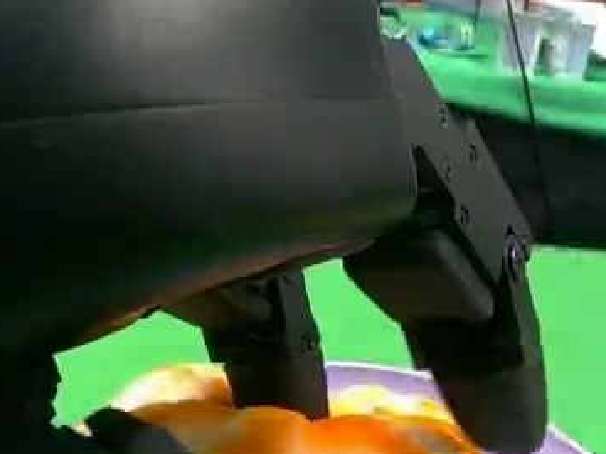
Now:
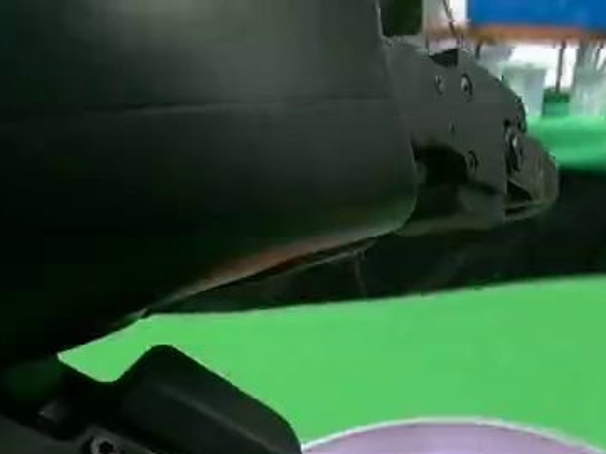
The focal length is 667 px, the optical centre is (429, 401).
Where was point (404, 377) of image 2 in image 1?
[370, 322]
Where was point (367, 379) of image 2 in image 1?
[330, 319]
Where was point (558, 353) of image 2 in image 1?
[545, 322]
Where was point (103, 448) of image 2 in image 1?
on the gripper
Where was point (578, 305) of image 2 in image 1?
[581, 276]
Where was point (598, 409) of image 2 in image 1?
[574, 385]
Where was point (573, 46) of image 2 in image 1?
out of view
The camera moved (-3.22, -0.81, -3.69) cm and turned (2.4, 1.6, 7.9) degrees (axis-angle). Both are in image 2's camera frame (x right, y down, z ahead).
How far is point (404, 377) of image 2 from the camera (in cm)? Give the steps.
In image 1: (370, 322)
Lens distortion: small
Without the rotation = (370, 322) rotated by (-2.4, -1.6, -7.9) degrees = (343, 360)
Disparity in x = 343 - 404 = -61 px
Pixels from centre = 343 - 429 = -86 px
Depth = (focal length * move right - pixels from centre * move ahead) / disparity = (667 * (-3.22) - (-86) * (-3.69)) / (-61) = (-2147.74 - 317.34) / (-61) = -2465.08 / (-61) = 40.4 cm
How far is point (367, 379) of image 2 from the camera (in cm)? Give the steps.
In image 1: (330, 319)
Lens distortion: small
Without the rotation = (330, 319) rotated by (-2.4, -1.6, -7.9) degrees = (303, 362)
Disparity in x = 303 - 367 = -64 px
Pixels from centre = 303 - 429 = -126 px
Depth = (focal length * move right - pixels from centre * move ahead) / disparity = (667 * (-3.22) - (-126) * (-3.69)) / (-64) = (-2147.74 - 464.94) / (-64) = -2612.68 / (-64) = 40.8 cm
